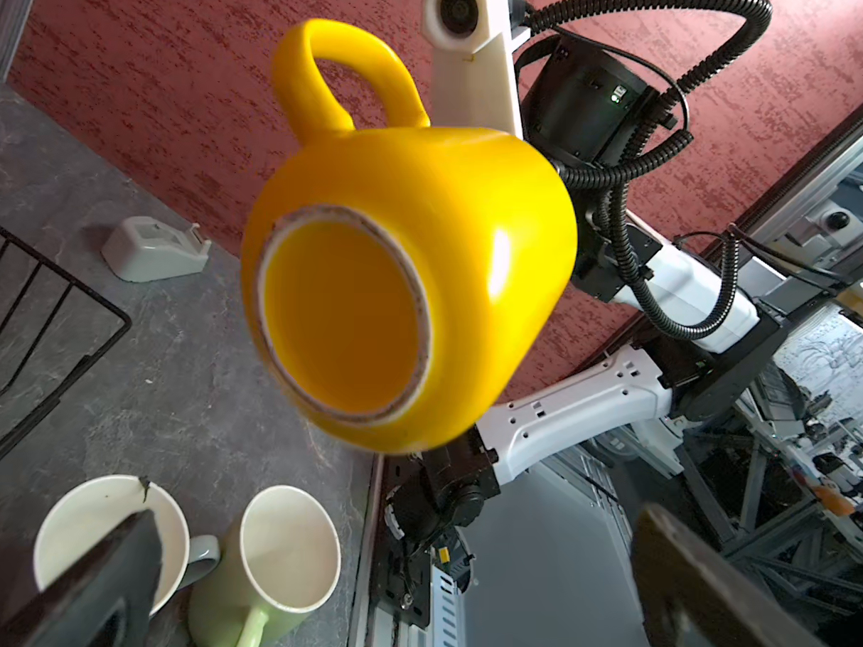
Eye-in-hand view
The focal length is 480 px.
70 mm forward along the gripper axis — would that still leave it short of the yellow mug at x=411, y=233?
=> No.
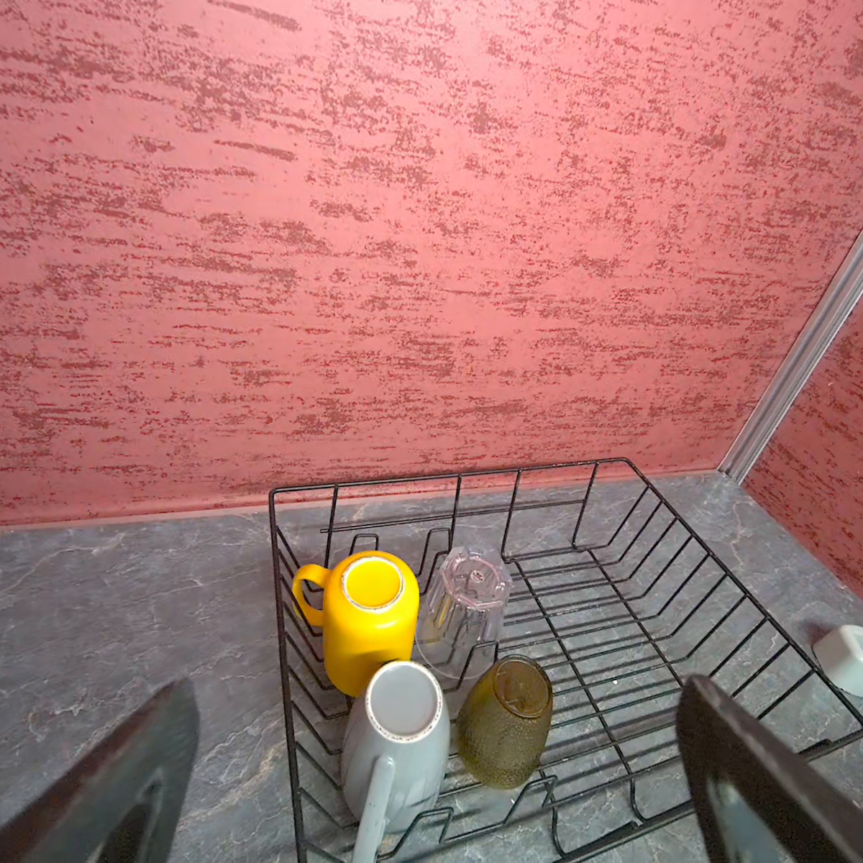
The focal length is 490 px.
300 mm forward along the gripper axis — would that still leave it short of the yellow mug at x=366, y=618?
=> No.
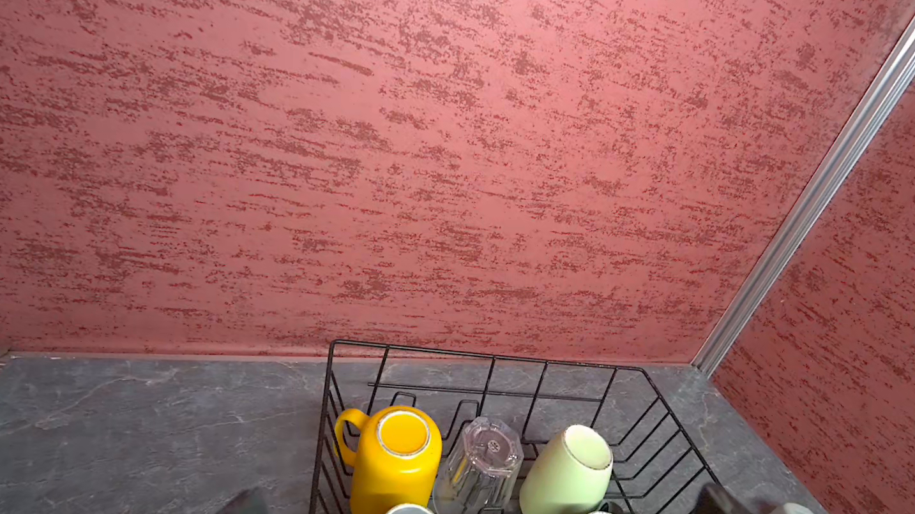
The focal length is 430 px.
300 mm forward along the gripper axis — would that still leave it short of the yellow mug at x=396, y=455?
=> No.
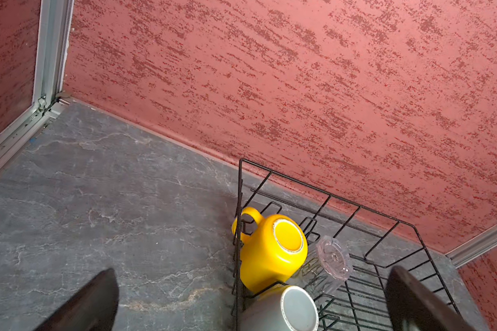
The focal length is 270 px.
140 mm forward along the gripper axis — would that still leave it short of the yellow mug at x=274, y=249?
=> Yes.
